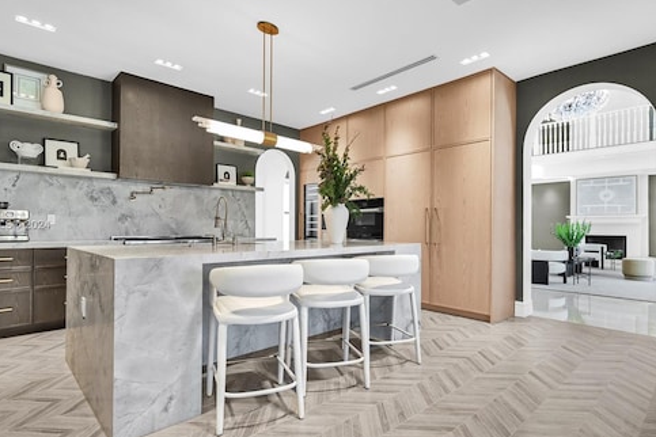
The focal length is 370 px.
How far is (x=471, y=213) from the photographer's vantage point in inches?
171

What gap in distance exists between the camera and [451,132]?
4.57 meters

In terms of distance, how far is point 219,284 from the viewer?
185 cm

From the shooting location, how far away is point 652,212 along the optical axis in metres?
9.94

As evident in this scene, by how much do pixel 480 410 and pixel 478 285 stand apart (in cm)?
226

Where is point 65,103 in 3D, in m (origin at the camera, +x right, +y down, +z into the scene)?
(-2.95, -1.29, 4.09)

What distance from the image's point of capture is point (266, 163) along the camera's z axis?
634 cm

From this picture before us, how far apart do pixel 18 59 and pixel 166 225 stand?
231 centimetres

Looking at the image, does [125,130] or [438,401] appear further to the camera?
[125,130]

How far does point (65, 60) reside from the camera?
3.84m

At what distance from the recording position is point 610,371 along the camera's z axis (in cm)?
283

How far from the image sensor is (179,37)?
11.2 feet

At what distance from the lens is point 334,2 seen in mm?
2918

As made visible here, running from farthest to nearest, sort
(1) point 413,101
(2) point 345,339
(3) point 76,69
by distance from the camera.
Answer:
(1) point 413,101 > (3) point 76,69 > (2) point 345,339

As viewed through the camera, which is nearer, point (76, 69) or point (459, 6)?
point (459, 6)

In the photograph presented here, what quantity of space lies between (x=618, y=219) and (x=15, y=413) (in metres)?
12.5

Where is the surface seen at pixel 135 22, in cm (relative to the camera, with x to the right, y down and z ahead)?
(-166, -168, 316)

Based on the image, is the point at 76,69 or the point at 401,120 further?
the point at 401,120

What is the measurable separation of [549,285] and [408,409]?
245 inches

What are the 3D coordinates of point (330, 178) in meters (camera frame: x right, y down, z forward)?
(0.02, -0.33, 3.12)

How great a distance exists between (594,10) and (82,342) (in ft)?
14.8

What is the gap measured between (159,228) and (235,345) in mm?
2526

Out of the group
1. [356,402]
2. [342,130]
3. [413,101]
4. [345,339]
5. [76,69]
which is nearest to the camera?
[356,402]
